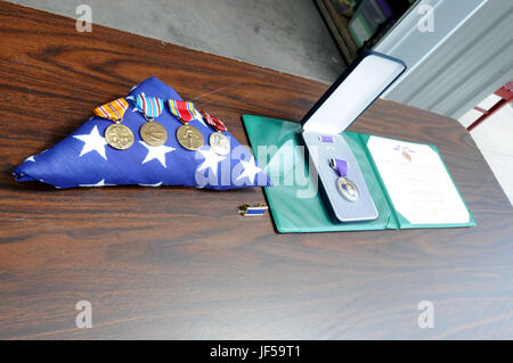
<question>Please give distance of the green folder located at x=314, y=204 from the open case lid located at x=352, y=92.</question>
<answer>approximately 17.6cm</answer>
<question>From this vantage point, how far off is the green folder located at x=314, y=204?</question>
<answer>approximately 59.2cm</answer>
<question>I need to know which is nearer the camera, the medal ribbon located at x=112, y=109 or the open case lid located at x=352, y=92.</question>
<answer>the medal ribbon</answer>
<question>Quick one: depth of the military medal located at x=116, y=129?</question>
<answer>approximately 45.7cm</answer>
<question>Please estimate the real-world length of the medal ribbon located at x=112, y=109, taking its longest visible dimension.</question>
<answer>approximately 3.8cm</answer>
